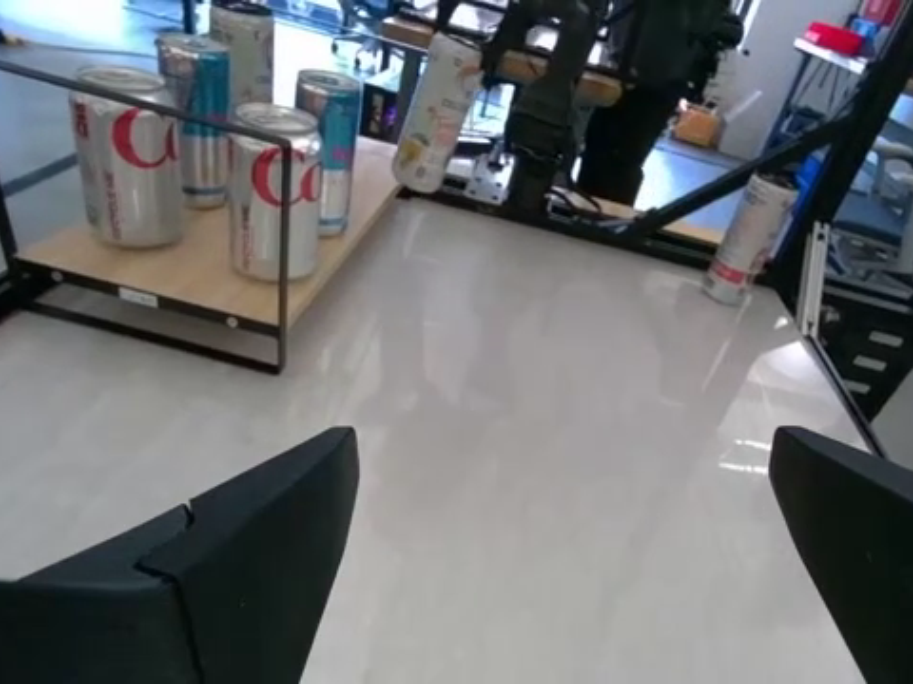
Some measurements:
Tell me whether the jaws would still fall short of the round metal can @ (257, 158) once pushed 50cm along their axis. no
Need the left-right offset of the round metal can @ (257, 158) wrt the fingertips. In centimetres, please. left by 18.5cm
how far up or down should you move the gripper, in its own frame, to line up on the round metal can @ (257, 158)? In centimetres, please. up by 3.4cm
